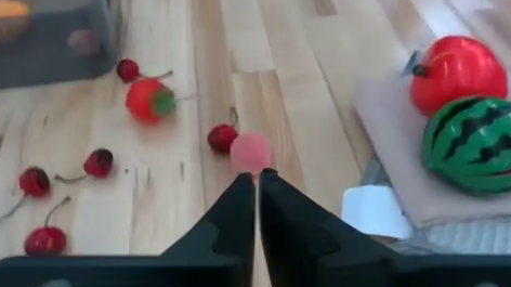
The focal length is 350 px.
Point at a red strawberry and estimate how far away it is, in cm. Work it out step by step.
Location: (151, 101)
Edge pixels: (138, 81), (162, 119)
Span in the image = √((162 - 138)² + (119 - 81)²) = 45 px
Physical span ≈ 3.8 cm
Depth = focal length · physical span / span in the image = 350 · 3.8 / 45 = 29.6 cm
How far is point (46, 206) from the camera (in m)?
0.263
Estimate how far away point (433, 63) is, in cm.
24.7
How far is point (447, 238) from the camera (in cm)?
21.7
